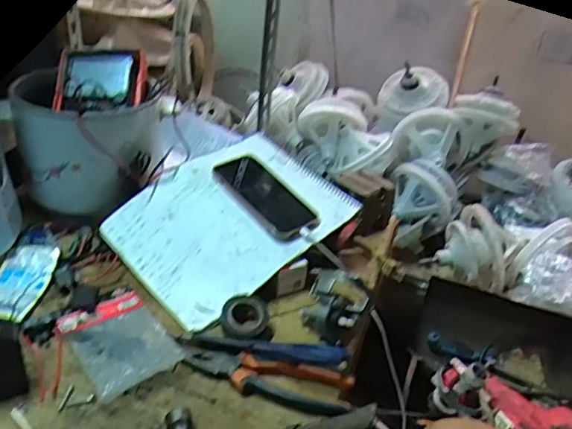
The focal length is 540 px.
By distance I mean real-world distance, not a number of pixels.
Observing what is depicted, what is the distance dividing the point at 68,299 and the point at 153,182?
20.1 cm

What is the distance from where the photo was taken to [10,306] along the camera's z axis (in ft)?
2.085

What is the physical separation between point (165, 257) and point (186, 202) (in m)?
0.083

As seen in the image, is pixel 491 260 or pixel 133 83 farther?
pixel 491 260

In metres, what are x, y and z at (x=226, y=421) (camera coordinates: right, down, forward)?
(-0.061, 0.210, 0.544)

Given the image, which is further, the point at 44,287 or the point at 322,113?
the point at 322,113

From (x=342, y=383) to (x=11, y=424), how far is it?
0.335 meters

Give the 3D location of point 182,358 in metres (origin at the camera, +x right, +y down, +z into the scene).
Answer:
(-0.117, 0.162, 0.603)

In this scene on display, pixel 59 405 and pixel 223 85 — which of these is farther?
pixel 223 85

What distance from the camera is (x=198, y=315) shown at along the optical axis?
0.667 m

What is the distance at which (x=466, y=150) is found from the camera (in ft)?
3.714

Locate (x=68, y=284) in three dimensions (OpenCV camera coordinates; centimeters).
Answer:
(-27.4, 8.9, 67.8)

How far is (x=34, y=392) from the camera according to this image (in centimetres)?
55.7

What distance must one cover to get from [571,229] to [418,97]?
1.312 feet

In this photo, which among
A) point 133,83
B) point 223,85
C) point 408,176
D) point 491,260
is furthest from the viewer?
point 223,85

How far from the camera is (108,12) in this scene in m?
1.157

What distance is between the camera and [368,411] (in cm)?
53.9

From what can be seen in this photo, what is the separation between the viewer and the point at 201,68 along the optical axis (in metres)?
1.308

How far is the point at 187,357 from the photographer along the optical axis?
60.3 centimetres

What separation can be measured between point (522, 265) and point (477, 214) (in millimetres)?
119

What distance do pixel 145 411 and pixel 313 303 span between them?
22.6 centimetres

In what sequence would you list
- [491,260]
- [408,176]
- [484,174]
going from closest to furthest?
1. [491,260]
2. [408,176]
3. [484,174]

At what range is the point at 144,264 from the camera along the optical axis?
719 millimetres
